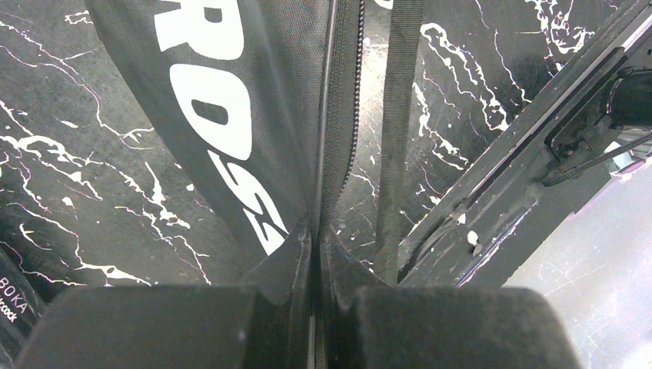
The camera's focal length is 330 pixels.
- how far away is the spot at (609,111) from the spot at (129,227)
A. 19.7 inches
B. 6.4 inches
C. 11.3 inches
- A
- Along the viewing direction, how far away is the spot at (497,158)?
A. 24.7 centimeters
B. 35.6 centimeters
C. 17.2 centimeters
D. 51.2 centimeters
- B
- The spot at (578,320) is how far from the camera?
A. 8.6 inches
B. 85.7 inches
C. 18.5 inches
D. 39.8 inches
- C
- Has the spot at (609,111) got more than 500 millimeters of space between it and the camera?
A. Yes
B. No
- B
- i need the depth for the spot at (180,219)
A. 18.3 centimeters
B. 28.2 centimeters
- B
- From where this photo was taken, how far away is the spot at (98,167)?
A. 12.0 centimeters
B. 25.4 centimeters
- B
